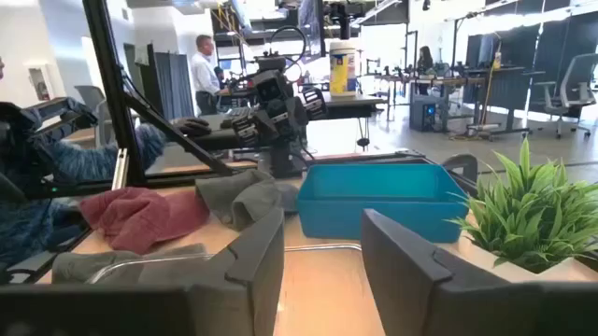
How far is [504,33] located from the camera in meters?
4.289

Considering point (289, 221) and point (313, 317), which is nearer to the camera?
point (313, 317)

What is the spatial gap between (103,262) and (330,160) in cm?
56.6

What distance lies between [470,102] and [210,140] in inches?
189.07

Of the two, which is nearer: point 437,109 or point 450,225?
point 450,225

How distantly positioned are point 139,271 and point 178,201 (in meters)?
0.184

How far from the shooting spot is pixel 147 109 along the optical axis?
0.723m

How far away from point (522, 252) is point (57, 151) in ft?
3.002

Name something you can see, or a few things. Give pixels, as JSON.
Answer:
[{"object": "blue tray", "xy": [379, 197]}]

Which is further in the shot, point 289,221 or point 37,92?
point 37,92

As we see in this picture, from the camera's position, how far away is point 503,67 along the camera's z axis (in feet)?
13.674

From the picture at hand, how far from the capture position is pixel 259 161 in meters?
0.825

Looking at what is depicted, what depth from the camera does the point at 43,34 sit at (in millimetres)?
3280

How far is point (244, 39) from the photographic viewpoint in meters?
4.358

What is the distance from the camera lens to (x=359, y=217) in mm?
441

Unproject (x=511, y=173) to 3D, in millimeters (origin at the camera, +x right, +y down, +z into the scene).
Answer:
(214, 4, 297)

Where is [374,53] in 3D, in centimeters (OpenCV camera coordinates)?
(123.3, -181.3, 471.3)

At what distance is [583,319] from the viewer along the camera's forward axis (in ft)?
0.116
